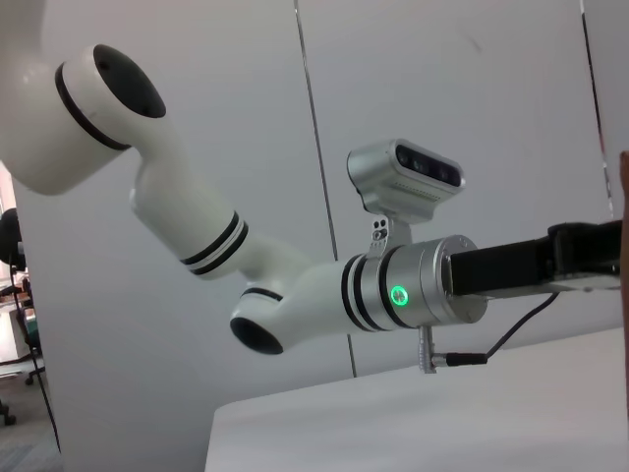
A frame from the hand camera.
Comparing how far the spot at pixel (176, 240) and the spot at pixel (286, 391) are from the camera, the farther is the spot at pixel (286, 391).
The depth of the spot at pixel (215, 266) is 49 cm.
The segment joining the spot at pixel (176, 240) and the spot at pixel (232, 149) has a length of 33 cm.
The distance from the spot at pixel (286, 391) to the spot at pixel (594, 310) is 45 cm.
